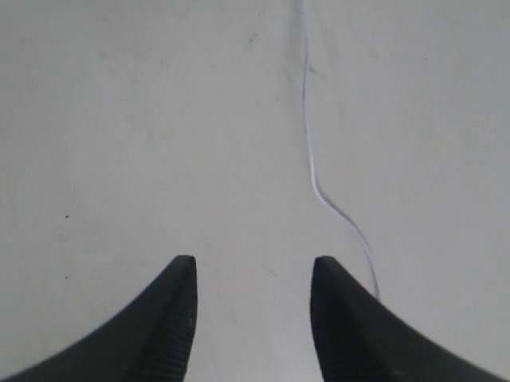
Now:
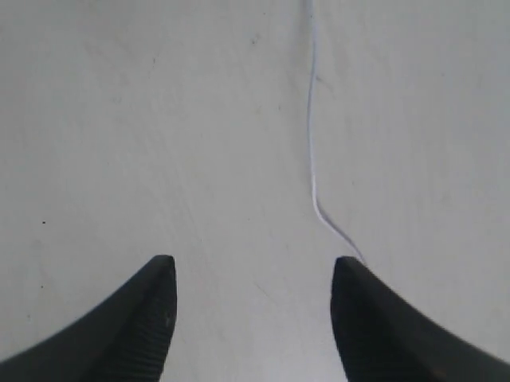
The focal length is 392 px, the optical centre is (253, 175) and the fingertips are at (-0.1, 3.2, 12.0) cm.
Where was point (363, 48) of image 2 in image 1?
[352, 40]
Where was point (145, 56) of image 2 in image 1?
[150, 57]
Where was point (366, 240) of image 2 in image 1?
[366, 221]
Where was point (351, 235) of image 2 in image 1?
[350, 215]
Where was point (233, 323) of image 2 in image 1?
[245, 307]
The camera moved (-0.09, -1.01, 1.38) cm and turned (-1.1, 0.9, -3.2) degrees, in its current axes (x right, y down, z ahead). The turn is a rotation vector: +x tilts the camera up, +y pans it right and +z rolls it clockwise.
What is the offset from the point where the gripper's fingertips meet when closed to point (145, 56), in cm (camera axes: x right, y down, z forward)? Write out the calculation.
Same point in image 1: (150, 57)
Lens distortion: small, but the point shifts too little to triangulate reliably
Depth ~ 17.4 cm
Right of the camera = (x - centre x) * depth / focal length = (145 - 253) * 17.4 / 392 = -4.8 cm
Down from the camera = (y - centre y) * depth / focal length = (56 - 175) * 17.4 / 392 = -5.3 cm
From the fingertips = (right, down, depth) - fingertips = (-4.8, -5.3, 17.4) - (-0.1, 3.2, 12.0) = (-4.7, -8.5, 5.4) cm
Between the fingers? no
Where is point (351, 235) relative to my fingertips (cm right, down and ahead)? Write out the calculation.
Same point in image 1: (350, 215)
Lens distortion: small
With the camera's turn undone = (350, 215) rotated by (1.1, -0.9, 3.2) degrees = (341, 212)
Disparity in y = 212 - 235 = -23 px
Pixels from centre = 212 - 175 = 37 px
Depth = (focal length * move down - pixels from centre * move ahead) / disparity = (392 * (-1.01) - 37 * 1.38) / (-23) = (-395.92 - 51.06) / (-23) = -446.98 / (-23) = 19.4 cm
Right of the camera = (x - centre x) * depth / focal length = (351 - 253) * 19.4 / 392 = 4.8 cm
Down from the camera = (y - centre y) * depth / focal length = (235 - 175) * 19.4 / 392 = 3.0 cm
From the fingertips = (right, down, depth) - fingertips = (4.8, 3.0, 19.4) - (-0.1, 3.2, 12.0) = (4.9, -0.2, 7.4) cm
Between the fingers? no
